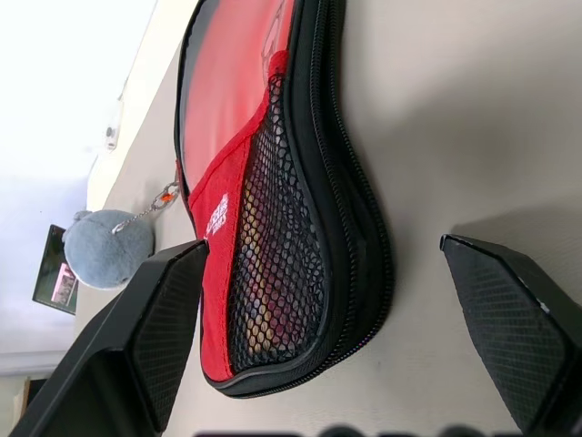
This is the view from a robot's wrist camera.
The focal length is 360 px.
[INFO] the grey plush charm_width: 81 mm
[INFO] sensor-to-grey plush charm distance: 337 mm
